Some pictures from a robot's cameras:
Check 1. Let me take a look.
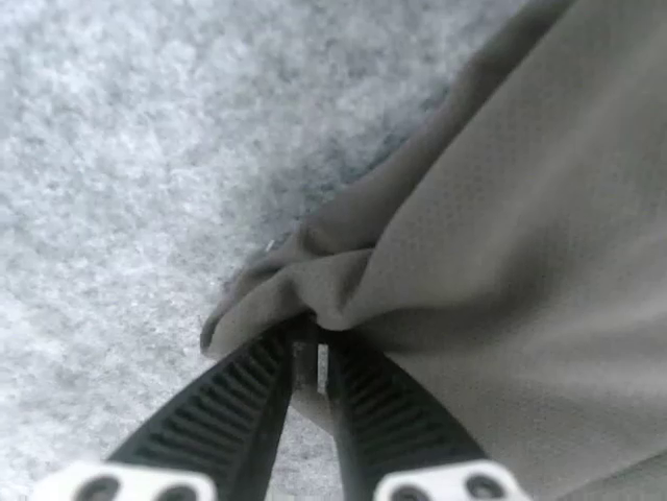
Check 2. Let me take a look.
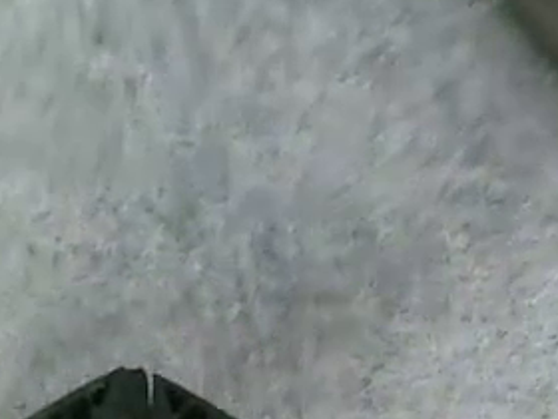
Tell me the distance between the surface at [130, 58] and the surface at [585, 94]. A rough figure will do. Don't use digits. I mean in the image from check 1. eighty-seven millimetres
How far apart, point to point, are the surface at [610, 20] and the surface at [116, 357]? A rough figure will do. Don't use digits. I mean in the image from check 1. one hundred forty-one millimetres
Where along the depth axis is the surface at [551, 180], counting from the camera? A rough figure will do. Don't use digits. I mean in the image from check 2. two hundred eleven millimetres
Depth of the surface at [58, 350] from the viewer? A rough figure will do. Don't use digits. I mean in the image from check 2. two hundred twenty-three millimetres
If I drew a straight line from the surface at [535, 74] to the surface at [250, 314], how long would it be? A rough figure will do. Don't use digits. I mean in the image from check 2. eighty-five millimetres
